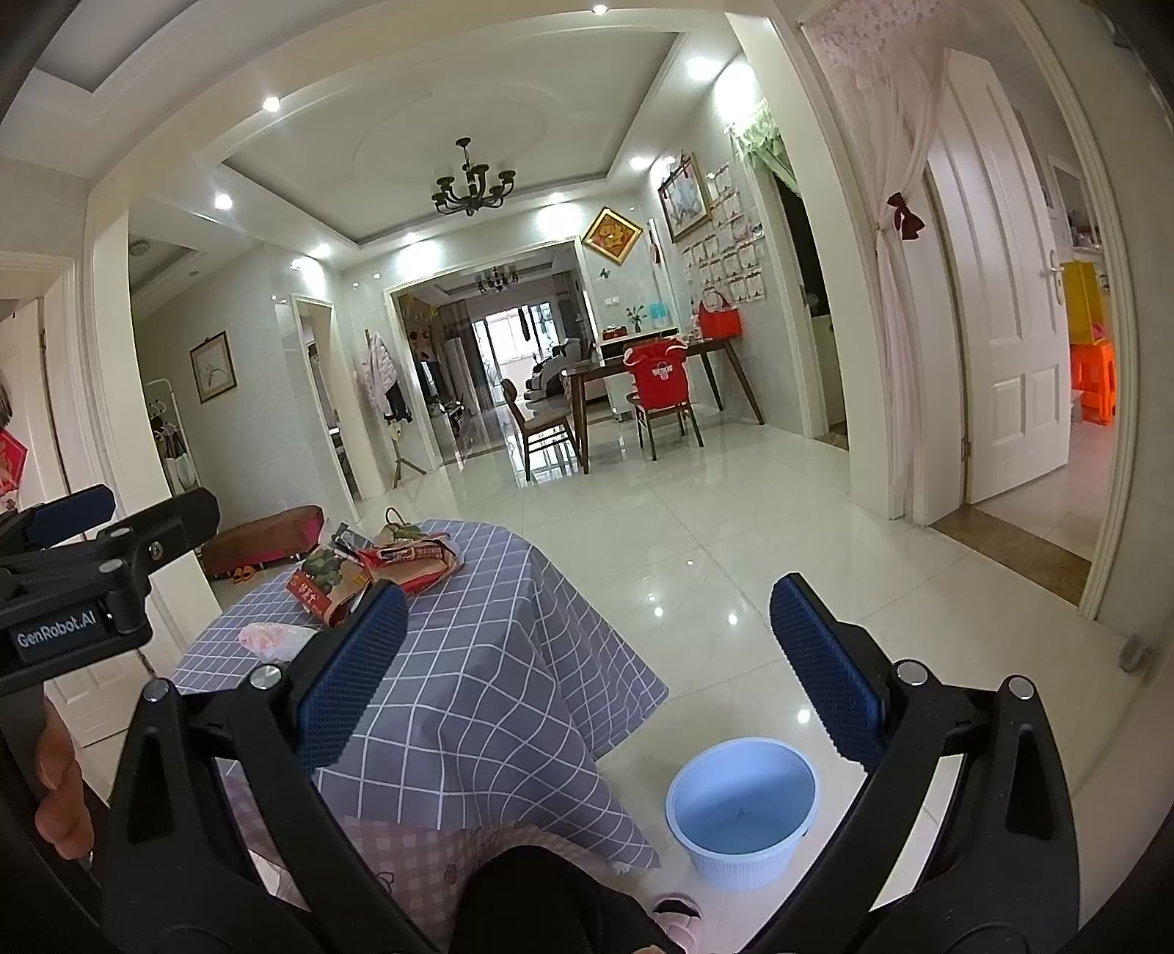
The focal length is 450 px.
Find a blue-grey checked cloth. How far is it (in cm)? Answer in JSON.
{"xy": [499, 704], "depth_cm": 33.7}
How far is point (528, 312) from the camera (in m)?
5.091
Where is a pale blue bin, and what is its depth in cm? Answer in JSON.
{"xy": [743, 803], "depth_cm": 63.1}
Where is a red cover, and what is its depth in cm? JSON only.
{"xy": [658, 362], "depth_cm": 301.1}
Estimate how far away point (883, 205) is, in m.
1.112
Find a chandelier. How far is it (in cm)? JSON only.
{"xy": [478, 197], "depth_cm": 287.8}
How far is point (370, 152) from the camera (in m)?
2.339
